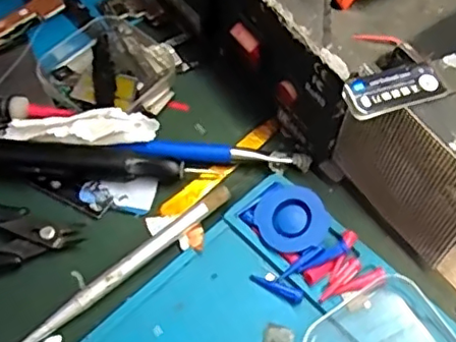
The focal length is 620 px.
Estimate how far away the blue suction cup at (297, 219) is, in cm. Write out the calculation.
Edge pixels: (252, 219), (331, 219)
Actual size ≈ 4.0 cm
Apparent size = 331 - 252 = 79 px
Depth = focal length × actual size / apparent size = 620 × 4.0 / 79 = 31.4 cm
